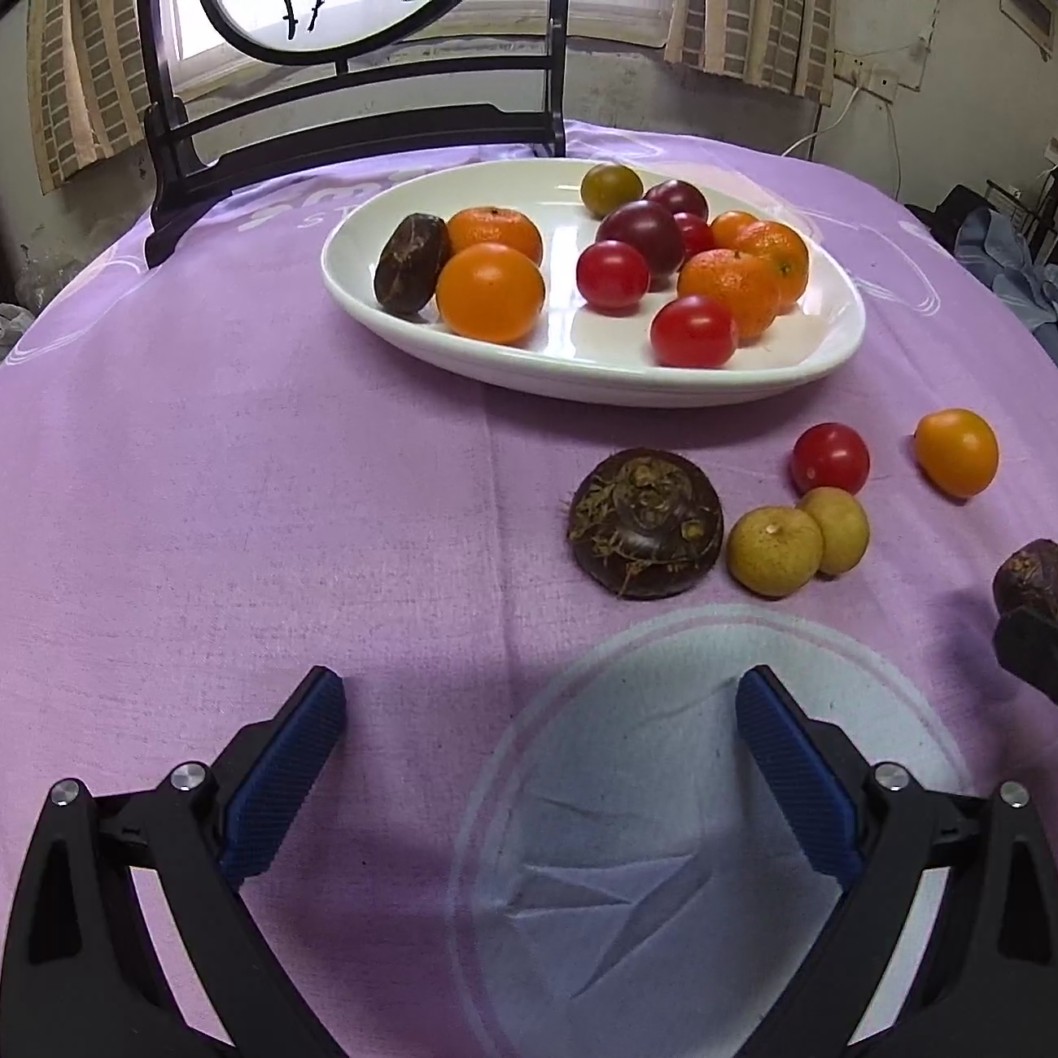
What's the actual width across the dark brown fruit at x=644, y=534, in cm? 4.1 cm
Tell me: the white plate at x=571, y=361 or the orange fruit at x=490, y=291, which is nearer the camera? The white plate
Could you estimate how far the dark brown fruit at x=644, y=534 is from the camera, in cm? 12.3 cm
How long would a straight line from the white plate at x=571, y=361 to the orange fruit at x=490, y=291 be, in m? 0.051 m
